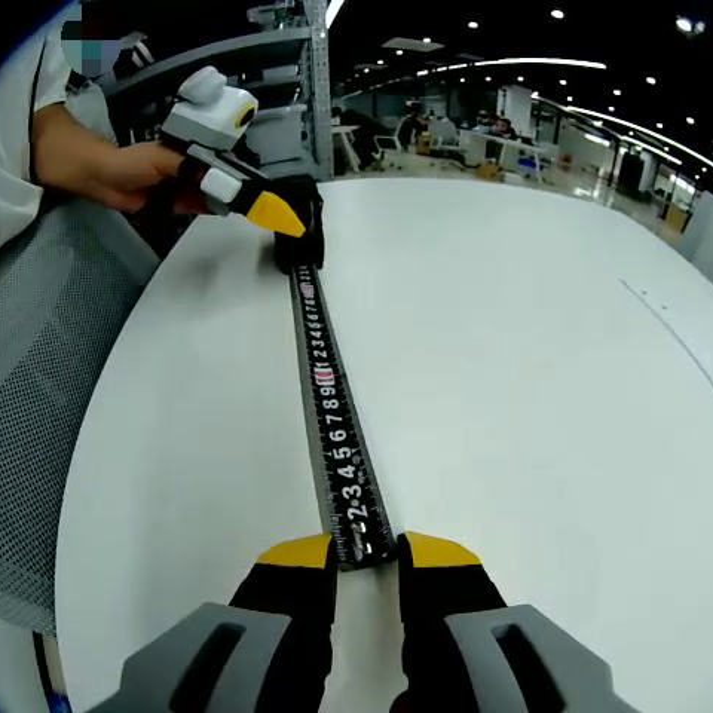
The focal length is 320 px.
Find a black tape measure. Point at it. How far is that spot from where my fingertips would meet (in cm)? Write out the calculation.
Where the fingertips would meet: pixel (380, 520), depth ≈ 12.5 cm
Black tape measure: pixel (343, 471), depth ≈ 14.0 cm
Ahead = object depth − fingertip depth = 14.0 − 12.5 = 1.5 cm
Right of the fingertips ≈ -1.6 cm
Down from the fingertips ≈ -1.8 cm
Straight-line distance = √(ahead² + right² + down²) = √(1.5² + (-1.6)² + (-1.8)²) = 2.8 cm
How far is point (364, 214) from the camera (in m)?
0.409
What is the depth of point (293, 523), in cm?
12.8
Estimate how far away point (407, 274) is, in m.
0.278
